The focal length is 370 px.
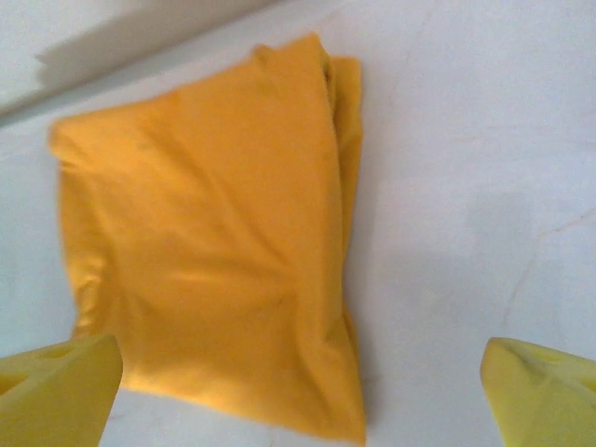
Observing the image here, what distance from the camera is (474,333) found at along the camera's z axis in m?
0.18

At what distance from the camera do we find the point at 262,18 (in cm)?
24.1

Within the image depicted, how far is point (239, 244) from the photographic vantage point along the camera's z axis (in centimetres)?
23.4

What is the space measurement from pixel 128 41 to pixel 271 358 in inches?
10.21

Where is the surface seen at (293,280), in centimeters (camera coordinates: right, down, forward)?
(-0.1, 3.4, 21.5)

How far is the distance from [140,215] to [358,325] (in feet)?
0.56

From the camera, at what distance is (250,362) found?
21.4 centimetres

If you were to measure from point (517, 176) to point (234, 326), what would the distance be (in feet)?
0.59

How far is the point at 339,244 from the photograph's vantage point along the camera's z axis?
0.611ft

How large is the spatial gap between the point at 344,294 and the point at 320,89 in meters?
0.12

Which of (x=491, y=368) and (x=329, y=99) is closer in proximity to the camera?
(x=491, y=368)

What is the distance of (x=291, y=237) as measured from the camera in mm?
198

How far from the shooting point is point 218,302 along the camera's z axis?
241 mm

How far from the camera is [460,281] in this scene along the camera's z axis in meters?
0.18

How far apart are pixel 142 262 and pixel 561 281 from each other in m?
0.26

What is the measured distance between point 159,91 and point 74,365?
255 mm

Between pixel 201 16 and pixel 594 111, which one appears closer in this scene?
pixel 594 111

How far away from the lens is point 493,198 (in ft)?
0.58

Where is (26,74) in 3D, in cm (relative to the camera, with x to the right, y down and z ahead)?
(-24.3, -13.5, 32.7)

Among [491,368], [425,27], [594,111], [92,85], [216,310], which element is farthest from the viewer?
[92,85]

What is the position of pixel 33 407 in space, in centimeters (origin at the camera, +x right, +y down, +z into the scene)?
(-4.6, 3.2, 6.4)

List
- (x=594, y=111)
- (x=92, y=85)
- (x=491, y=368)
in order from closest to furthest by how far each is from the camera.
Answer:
(x=491, y=368)
(x=594, y=111)
(x=92, y=85)

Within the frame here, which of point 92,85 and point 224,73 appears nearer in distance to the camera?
point 224,73
